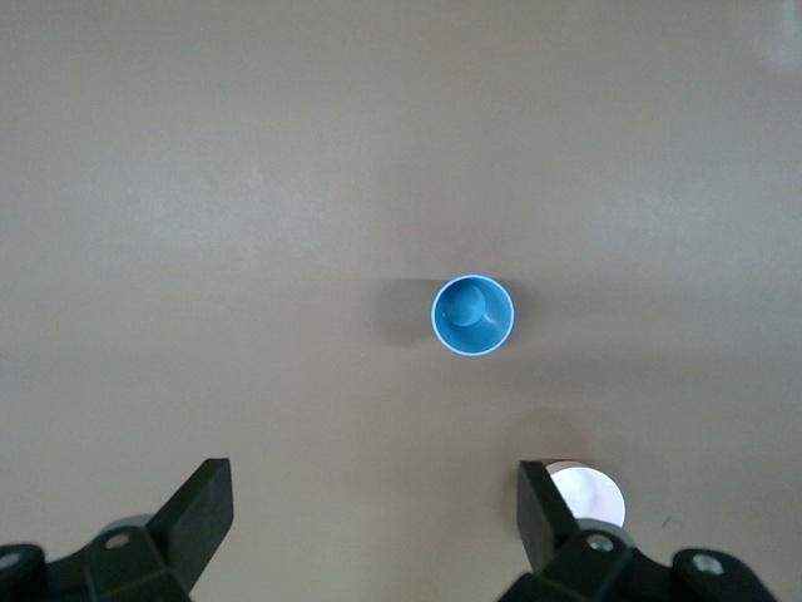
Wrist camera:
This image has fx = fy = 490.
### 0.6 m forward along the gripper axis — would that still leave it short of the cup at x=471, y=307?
no

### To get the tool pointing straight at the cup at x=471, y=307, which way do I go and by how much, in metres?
0.092 m to the right, then 0.022 m up

